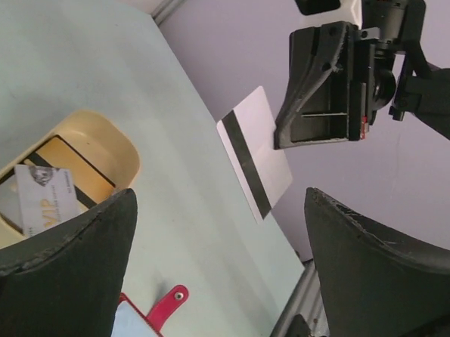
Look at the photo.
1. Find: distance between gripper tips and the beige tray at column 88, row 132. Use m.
0.310m
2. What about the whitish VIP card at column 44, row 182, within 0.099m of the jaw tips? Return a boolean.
false
